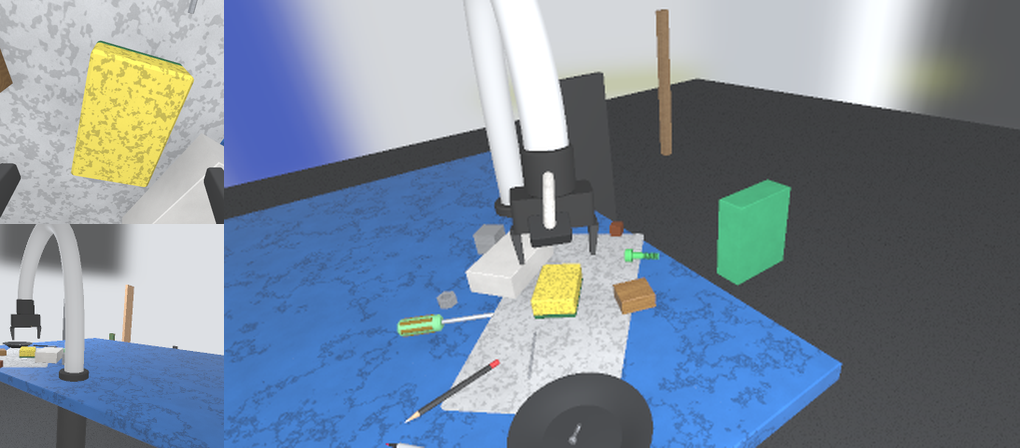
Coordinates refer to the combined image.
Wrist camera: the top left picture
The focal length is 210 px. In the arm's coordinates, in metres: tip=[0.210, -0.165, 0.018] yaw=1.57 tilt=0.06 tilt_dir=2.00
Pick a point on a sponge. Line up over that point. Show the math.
Sponge: pixel (127, 114)
Where the gripper would land: (114, 132)
Gap right in the image ≈ 0.008 m
Gap up in the image ≈ 0.013 m
Image right, in the arm's axes = (cos(yaw), sin(yaw)) = (cos(1.57), sin(1.57)) = (0.001, 1.000)
Image up, in the arm's axes = (-sin(yaw), cos(yaw)) = (-1.000, 0.001)
Move = gap right × image right + gap up × image up = 0.008 × (0.001, 1.000) + 0.013 × (-1.000, 0.001) = (-0.013, 0.008) m
Target = tip + move = (0.210, -0.165) + (-0.013, 0.008) = (0.197, -0.157) m
Distance to move = √((-0.013)² + 0.008²) = 0.015 m
Lined up already (within 0.02 m)? 0.015 < 0.02, so yes
